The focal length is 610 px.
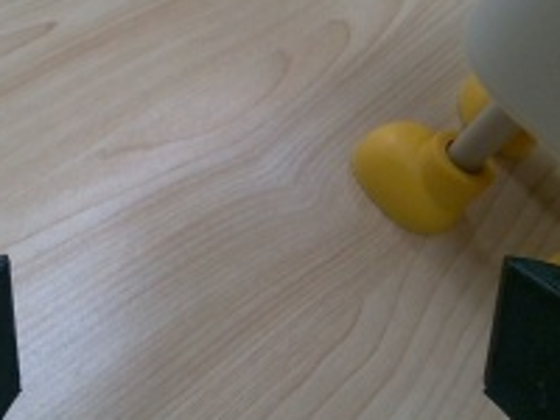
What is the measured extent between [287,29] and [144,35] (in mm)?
65

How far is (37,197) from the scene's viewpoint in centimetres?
18.4

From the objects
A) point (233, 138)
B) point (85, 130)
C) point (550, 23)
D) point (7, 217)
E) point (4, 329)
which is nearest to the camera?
point (4, 329)

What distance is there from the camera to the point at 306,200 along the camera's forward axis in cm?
22.3

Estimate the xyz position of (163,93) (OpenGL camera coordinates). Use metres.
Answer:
(-0.044, 0.043, -0.226)

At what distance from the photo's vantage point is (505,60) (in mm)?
164

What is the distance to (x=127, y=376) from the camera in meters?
0.165

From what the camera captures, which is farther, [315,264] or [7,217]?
[315,264]

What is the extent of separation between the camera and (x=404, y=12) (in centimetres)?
31.1

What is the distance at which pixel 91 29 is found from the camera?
0.756ft

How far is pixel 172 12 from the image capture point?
0.252m

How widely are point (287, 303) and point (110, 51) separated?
116 mm

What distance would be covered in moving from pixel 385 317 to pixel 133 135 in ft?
0.349

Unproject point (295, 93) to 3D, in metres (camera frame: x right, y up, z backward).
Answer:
(0.005, 0.046, -0.251)

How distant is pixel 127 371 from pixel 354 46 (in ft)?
0.597

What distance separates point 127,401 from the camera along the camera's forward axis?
0.161 meters

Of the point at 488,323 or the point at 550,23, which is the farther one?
the point at 488,323

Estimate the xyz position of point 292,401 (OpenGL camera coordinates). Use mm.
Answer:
(3, -57, -180)

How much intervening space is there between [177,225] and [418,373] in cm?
9.2

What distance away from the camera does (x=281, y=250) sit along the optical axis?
0.208 m

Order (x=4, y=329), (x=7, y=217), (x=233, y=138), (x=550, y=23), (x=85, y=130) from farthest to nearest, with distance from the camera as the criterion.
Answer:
(x=233, y=138) > (x=85, y=130) > (x=7, y=217) > (x=550, y=23) > (x=4, y=329)

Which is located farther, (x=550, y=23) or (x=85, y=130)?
(x=85, y=130)
